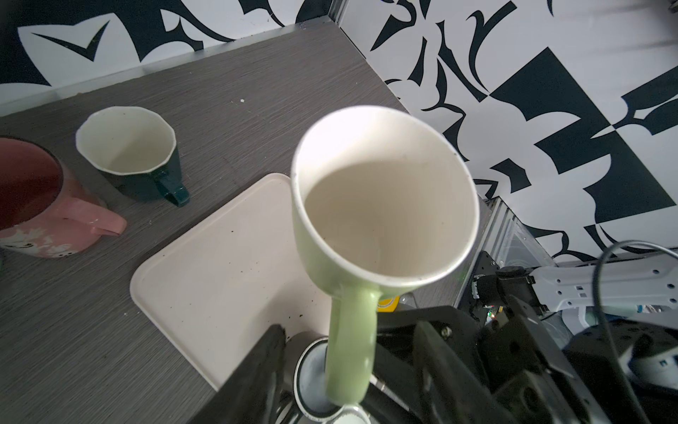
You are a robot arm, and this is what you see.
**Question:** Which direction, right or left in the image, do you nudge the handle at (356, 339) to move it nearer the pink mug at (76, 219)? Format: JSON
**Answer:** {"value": "left"}

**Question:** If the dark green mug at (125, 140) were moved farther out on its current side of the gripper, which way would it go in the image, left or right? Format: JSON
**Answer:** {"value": "left"}

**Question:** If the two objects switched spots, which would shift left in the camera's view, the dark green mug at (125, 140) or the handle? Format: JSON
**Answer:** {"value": "the handle"}

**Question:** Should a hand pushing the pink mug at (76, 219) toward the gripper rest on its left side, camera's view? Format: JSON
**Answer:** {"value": "yes"}

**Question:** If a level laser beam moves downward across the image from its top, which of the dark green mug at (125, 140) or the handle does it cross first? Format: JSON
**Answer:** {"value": "the dark green mug"}

